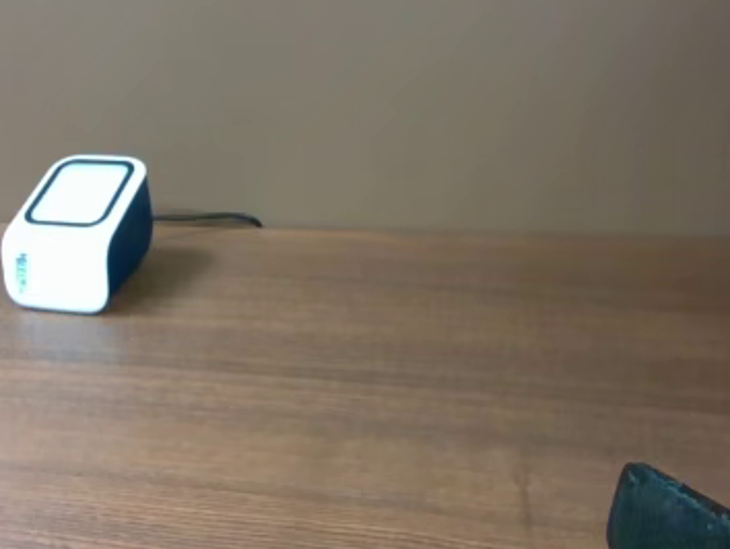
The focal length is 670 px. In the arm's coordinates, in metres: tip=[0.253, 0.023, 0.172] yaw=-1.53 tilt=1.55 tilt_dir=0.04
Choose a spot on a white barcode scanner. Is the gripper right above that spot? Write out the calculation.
White barcode scanner: pixel (77, 238)
Spot straight below the gripper: below the image
Error right in the image ≈ -0.165 m
Error up in the image ≈ 0.376 m
Image right, in the arm's axes = (cos(yaw), sin(yaw)) = (cos(-1.53), sin(-1.53)) = (0.041, -0.999)
Image up, in the arm's axes = (-sin(yaw), cos(yaw)) = (0.999, 0.041)
Move = error right × image right + error up × image up = -0.165 × (0.041, -0.999) + 0.376 × (0.999, 0.041) = (0.369, 0.180) m
Target = tip + move = (0.253, 0.023) + (0.369, 0.180) = (0.622, 0.203) m
Length of the move = √(0.369² + 0.180²) = 0.411 m
Lined up (within 0.02 m)? 0.411 ≥ 0.02, so no
